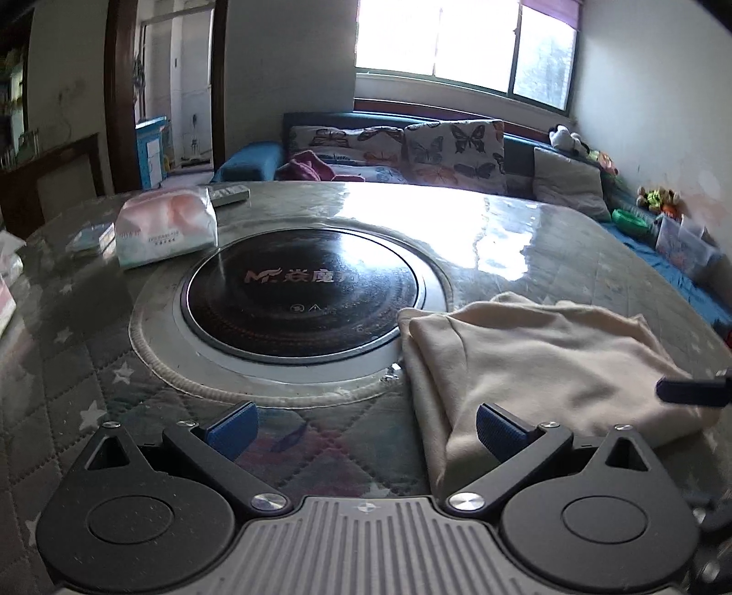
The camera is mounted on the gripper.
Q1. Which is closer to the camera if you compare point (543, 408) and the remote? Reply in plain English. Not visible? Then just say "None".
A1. I'd say point (543, 408).

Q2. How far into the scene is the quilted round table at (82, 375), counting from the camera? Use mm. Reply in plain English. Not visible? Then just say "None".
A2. About 197 millimeters from the camera.

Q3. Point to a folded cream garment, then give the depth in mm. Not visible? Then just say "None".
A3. (549, 361), 213 millimeters

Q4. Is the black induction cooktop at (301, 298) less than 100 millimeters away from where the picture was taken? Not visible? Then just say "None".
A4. No.

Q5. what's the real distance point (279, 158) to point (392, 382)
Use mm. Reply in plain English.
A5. 1640 millimeters or so.

